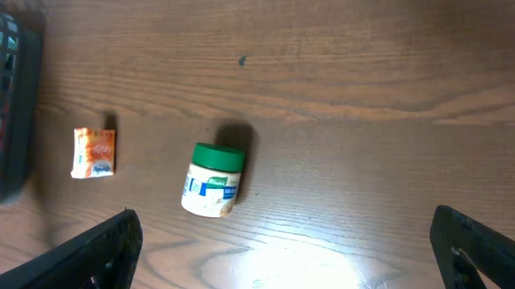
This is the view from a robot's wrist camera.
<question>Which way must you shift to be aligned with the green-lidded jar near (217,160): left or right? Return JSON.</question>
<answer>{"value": "left"}</answer>
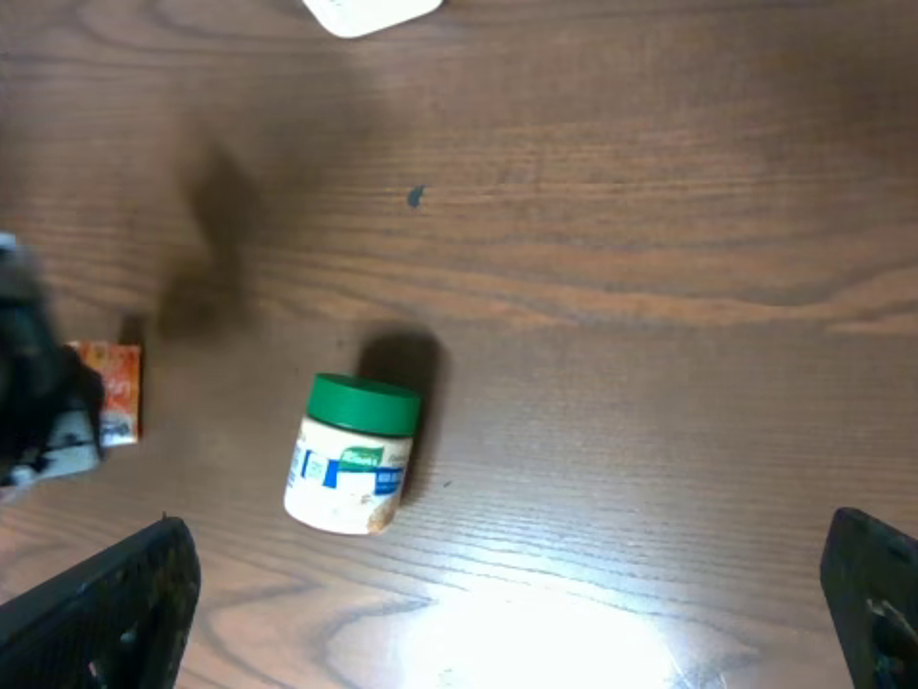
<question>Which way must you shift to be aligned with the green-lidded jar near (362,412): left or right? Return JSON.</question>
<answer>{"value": "left"}</answer>
